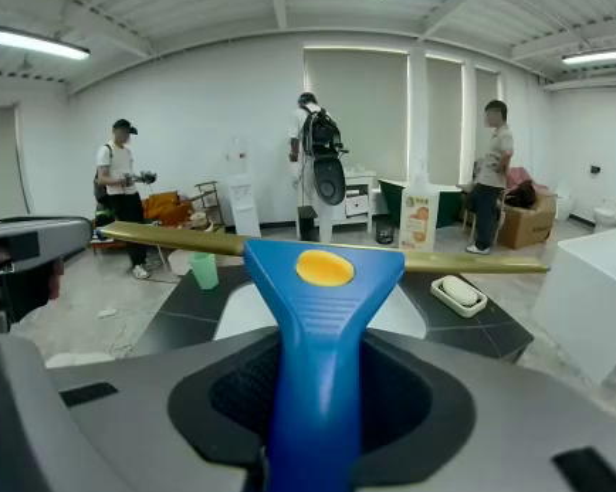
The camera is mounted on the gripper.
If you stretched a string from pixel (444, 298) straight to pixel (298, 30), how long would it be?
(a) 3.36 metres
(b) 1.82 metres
a
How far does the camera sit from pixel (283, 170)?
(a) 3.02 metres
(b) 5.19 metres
a
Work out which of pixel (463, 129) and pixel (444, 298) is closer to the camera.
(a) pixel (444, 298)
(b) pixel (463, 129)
a
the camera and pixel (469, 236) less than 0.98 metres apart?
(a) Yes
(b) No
b
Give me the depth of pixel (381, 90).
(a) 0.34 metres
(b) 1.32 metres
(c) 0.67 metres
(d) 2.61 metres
d
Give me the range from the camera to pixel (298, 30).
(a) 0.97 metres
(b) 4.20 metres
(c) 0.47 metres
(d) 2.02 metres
d
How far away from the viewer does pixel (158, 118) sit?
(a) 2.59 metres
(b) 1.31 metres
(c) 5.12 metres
a
